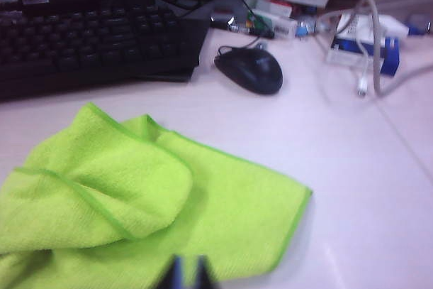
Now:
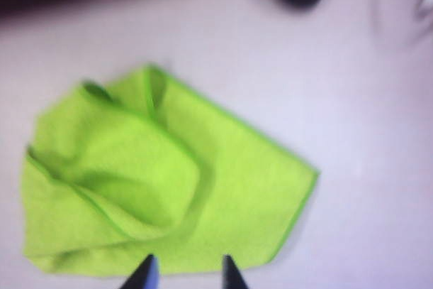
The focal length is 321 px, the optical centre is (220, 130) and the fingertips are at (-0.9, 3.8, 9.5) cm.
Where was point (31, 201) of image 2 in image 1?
[8, 197]
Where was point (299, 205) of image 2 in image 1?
[298, 210]
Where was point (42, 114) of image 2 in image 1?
[39, 144]
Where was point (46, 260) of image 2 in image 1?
[4, 263]
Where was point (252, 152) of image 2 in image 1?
[243, 174]
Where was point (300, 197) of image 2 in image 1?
[297, 204]
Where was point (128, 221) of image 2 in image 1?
[120, 209]
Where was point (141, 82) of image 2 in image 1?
[138, 122]
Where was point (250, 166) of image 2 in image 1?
[243, 185]
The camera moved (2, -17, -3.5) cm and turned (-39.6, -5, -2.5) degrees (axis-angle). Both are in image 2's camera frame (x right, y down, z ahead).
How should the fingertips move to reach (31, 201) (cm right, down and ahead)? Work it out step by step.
Match in image 1: (8, 197)
Lens distortion: small
Without the rotation = (8, 197) rotated by (39.6, 5, 2.5) degrees = (28, -47)
Shift in y = -47 - 201 = -248 px
Pixels from centre = -47 - 130 = -177 px
Depth = (focal length * move down - pixels from centre * move ahead) / shift = (321 * (-17) - (-177) * (-3.5)) / (-248) = (-5457 - 619.5) / (-248) = -6076.5 / (-248) = 24.5 cm
Right of the camera = (x - centre x) * depth / focal length = (31 - 220) * 24.5 / 321 = -14.4 cm
Down from the camera = (y - centre y) * depth / focal length = (201 - 130) * 24.5 / 321 = 5.4 cm
Offset = (right, down, depth) - fingertips = (-14.4, 5.4, 24.5) - (-0.9, 3.8, 9.5) = (-13.5, 1.6, 15.0) cm
If I closed now, would that point be between the fingertips? no
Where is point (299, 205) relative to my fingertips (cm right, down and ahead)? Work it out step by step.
Match in image 1: (298, 210)
Lens distortion: small
Without the rotation = (298, 210) rotated by (39.6, 5, 2.5) degrees = (338, -20)
Shift in y = -20 - 205 = -225 px
Pixels from centre = -20 - 130 = -150 px
Depth = (focal length * move down - pixels from centre * move ahead) / shift = (321 * (-17) - (-150) * (-3.5)) / (-225) = (-5457 - 525) / (-225) = -5982 / (-225) = 26.6 cm
Right of the camera = (x - centre x) * depth / focal length = (299 - 220) * 26.6 / 321 = 6.5 cm
Down from the camera = (y - centre y) * depth / focal length = (205 - 130) * 26.6 / 321 = 6.2 cm
Offset = (right, down, depth) - fingertips = (6.5, 6.2, 26.6) - (-0.9, 3.8, 9.5) = (7.4, 2.4, 17.1) cm
If I closed now, would that point be between the fingertips? no
